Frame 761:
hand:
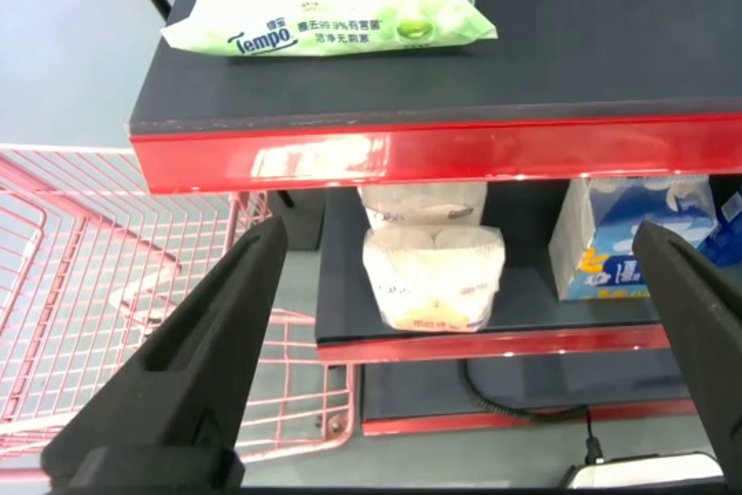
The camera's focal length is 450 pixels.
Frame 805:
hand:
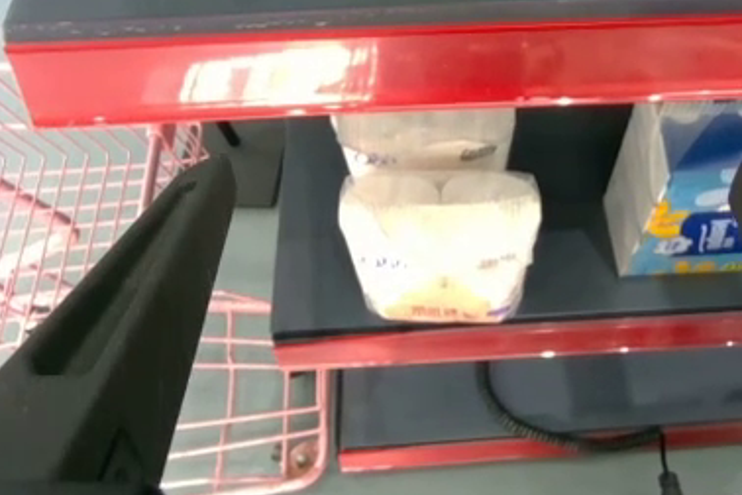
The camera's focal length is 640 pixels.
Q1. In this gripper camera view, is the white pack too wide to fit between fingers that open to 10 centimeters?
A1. Yes

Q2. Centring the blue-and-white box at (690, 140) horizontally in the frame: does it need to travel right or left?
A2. left

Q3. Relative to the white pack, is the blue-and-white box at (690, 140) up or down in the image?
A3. up

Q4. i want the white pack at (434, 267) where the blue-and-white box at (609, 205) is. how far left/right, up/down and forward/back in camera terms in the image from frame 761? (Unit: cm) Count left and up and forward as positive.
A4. [-19, +7, -3]

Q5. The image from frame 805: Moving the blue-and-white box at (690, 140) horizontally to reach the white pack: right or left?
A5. left

